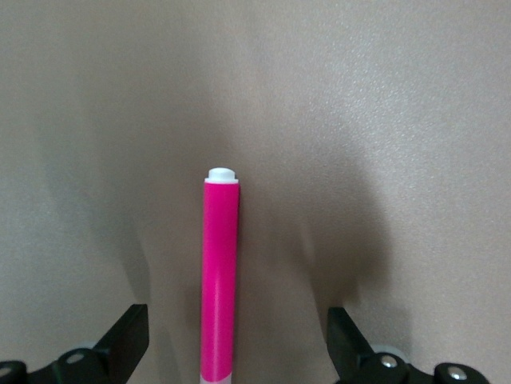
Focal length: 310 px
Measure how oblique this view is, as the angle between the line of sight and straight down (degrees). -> approximately 13 deg
